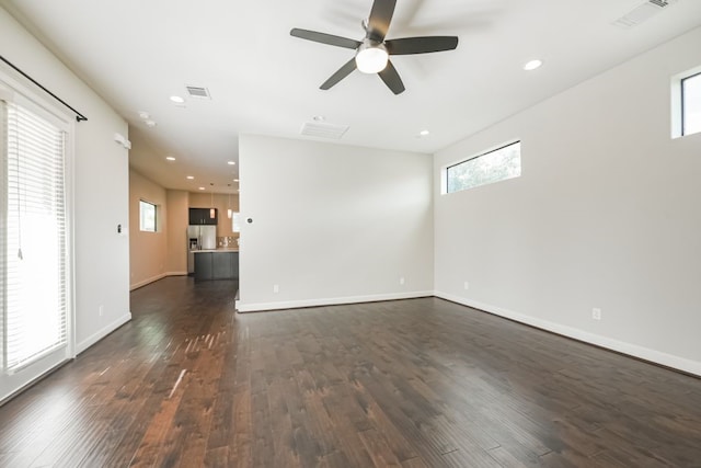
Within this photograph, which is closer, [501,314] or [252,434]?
[252,434]

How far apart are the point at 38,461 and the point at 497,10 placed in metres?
4.00

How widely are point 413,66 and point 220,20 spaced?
173 centimetres

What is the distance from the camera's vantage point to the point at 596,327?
9.85 ft

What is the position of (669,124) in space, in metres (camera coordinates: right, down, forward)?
(2.87, -0.99, 2.50)

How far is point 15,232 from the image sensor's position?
2102 millimetres

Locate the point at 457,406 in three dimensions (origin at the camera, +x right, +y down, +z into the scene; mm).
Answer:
(745, 1199, 1934)

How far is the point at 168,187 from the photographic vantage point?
8.80m

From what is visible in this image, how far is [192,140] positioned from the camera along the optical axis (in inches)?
187

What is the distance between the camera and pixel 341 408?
1.91 meters

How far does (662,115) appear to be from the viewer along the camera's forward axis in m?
2.54

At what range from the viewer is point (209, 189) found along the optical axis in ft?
30.1

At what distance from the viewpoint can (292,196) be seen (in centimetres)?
473

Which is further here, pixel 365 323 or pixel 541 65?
pixel 365 323

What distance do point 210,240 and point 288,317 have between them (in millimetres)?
6657

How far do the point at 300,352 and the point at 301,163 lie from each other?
3.12 meters

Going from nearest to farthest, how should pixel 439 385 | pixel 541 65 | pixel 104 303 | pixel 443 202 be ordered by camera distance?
1. pixel 439 385
2. pixel 541 65
3. pixel 104 303
4. pixel 443 202

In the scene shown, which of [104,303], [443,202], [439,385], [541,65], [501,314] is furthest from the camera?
[443,202]

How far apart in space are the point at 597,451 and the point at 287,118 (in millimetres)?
4337

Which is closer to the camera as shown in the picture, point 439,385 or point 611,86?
point 439,385

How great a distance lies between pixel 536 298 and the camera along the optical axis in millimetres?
3623

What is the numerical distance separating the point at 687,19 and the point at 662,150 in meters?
1.02

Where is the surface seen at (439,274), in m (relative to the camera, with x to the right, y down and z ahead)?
(1.77, 0.80, 5.49)
